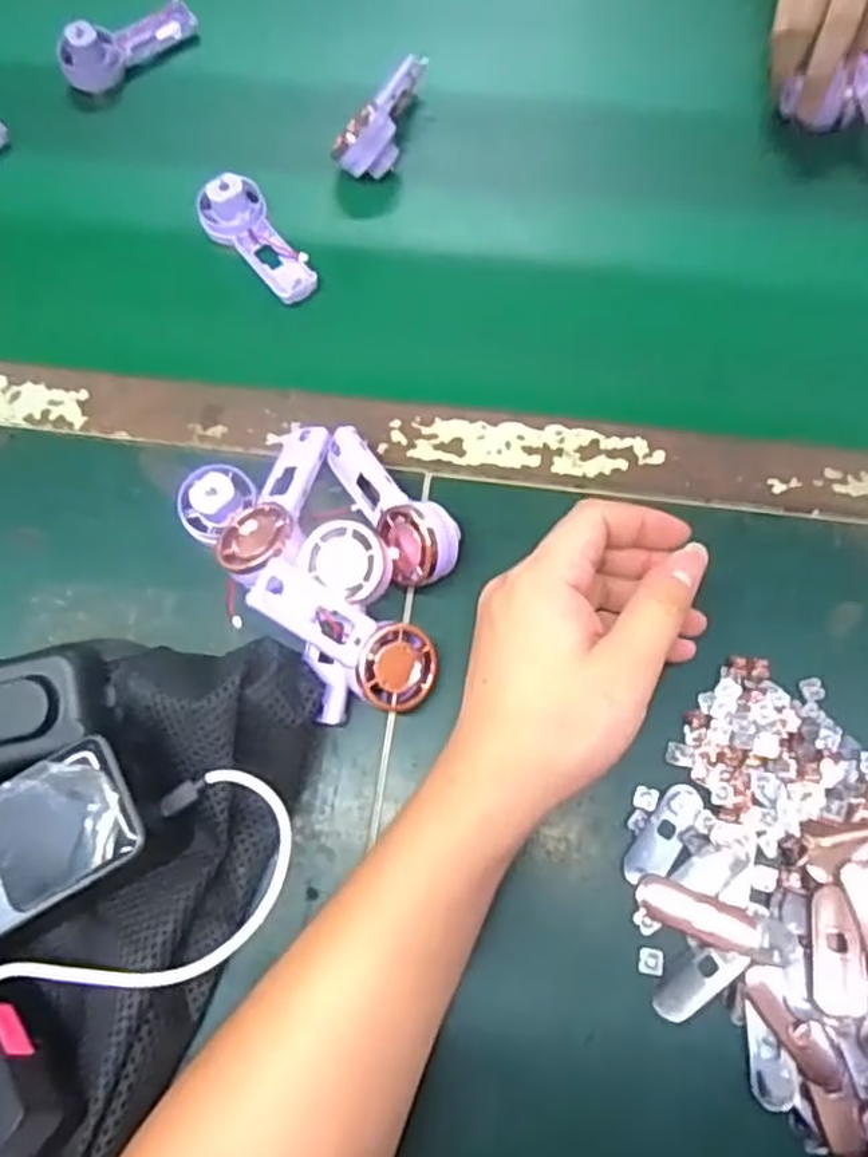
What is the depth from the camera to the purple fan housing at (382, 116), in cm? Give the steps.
Opposite edges: (410, 54), (372, 179)
Real span parallel to the image plane ≈ 8.1 cm
Span in pixels = √((410 - 372)² + (179 - 54)²) = 131 px
Focal length ≈ 790 px
Distance = focal length × real span / span in pixels = 790 × 8.1 / 131 = 48.8 cm
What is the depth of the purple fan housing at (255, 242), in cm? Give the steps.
Opposite edges: (210, 179), (300, 303)
Real span parallel to the image plane ≈ 9.0 cm
Span in pixels = √((300 - 210)² + (303 - 179)²) = 153 px
Distance = focal length × real span / span in pixels = 790 × 9.0 / 153 = 46.5 cm
